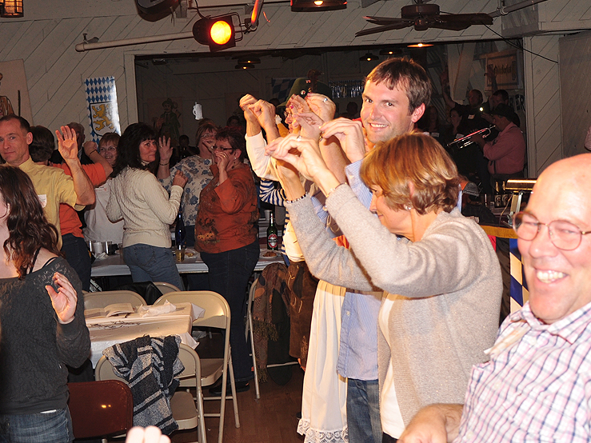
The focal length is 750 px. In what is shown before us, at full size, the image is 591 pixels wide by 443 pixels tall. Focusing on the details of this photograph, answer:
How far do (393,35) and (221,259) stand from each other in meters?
5.65

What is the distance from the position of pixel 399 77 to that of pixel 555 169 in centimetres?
127

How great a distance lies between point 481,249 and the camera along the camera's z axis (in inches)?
73.0

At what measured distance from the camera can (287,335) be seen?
5.44m

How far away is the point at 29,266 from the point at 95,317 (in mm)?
1822

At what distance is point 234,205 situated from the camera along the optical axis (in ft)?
16.9

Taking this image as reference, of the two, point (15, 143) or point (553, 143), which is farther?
point (553, 143)

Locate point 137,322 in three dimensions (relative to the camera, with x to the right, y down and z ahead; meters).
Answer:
(-0.87, 0.56, 4.11)

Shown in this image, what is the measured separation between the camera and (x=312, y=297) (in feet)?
14.2

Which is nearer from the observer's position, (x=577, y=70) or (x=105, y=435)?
(x=105, y=435)

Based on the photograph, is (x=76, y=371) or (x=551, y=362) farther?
(x=76, y=371)

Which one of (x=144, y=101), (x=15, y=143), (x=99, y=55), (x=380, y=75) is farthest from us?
(x=144, y=101)

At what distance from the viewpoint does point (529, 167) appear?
1065cm

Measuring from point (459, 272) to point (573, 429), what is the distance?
57 centimetres

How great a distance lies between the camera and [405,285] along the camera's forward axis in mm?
1617

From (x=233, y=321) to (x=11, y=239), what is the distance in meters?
2.74

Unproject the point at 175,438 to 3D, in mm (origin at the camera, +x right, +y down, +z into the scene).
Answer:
(-755, 1367, 4702)

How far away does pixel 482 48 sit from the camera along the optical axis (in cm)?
1325

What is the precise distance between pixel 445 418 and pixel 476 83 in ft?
41.3

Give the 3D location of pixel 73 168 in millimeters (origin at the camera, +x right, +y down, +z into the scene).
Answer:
(-1215, -292, 4060)

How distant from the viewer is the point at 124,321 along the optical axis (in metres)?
4.11

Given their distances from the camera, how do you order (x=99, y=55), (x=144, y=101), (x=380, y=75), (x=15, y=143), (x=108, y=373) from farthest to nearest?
1. (x=144, y=101)
2. (x=99, y=55)
3. (x=15, y=143)
4. (x=108, y=373)
5. (x=380, y=75)

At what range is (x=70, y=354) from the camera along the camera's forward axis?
8.17 ft
